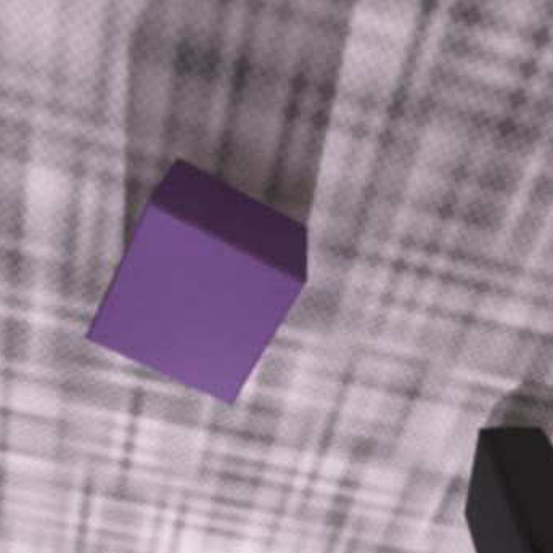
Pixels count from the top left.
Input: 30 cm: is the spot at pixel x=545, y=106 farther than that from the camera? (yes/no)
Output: No.
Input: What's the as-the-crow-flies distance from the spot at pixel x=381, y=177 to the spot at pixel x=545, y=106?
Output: Around 3.5 cm.
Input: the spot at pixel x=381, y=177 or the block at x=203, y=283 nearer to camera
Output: The block at x=203, y=283.
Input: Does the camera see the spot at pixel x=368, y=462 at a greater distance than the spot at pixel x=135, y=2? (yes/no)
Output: Yes.
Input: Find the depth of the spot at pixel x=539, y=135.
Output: Around 14.2 cm.
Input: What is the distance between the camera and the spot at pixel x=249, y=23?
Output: Around 13.7 cm.
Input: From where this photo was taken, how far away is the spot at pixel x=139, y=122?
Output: Around 14.5 cm.
